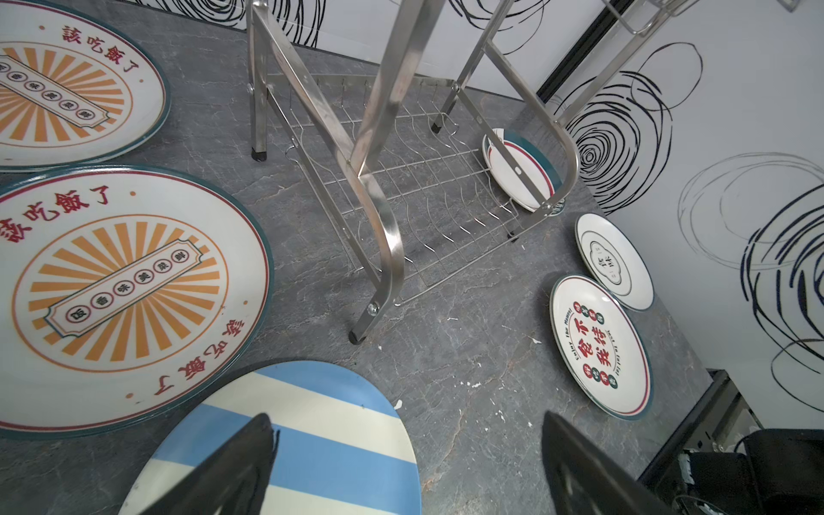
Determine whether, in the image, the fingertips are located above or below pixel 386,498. The fingertips appear above pixel 386,498 in the image.
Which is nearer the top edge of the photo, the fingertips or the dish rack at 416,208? The dish rack at 416,208 is nearer the top of the photo than the fingertips.
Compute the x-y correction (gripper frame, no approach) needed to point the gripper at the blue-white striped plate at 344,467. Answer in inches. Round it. Shift 2 in to the left and 6 in down.
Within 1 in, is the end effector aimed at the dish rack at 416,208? No.
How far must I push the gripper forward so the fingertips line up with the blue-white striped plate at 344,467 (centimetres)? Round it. Estimated 8 cm.
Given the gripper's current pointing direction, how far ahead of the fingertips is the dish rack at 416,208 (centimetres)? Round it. About 34 cm, forward only.
